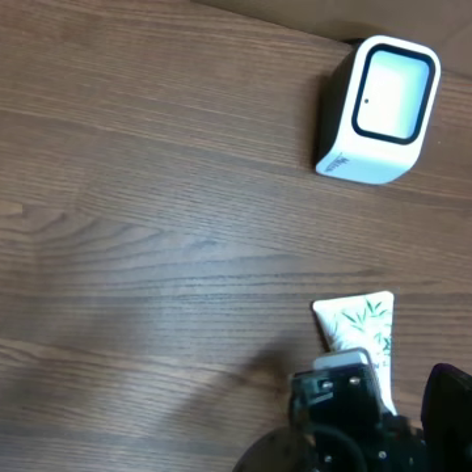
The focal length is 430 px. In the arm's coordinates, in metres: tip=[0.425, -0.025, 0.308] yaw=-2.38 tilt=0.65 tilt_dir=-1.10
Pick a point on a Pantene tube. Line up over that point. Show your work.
Pantene tube: at (354, 316)
Spot straight below the gripper: (121, 325)
Offset right in the image ≈ 0.237 m
Offset up in the image ≈ 0.008 m
Image right, in the arm's axes = (cos(yaw), sin(yaw)) = (cos(-2.38), sin(-2.38)) = (-0.724, -0.690)
Image up, in the arm's axes = (-sin(yaw), cos(yaw)) = (0.690, -0.724)
Move = offset right * image right + offset up * image up = 0.237 * (-0.724, -0.690) + 0.008 * (0.690, -0.724) = (-0.166, -0.169) m
Goal = tip + move = (0.425, -0.025) + (-0.166, -0.169) = (0.259, -0.194) m
Distance to move = sqrt((-0.166)^2 + (-0.169)^2) = 0.237 m
Lined up before the move (within 0.02 m)? 0.237 >= 0.02, so no
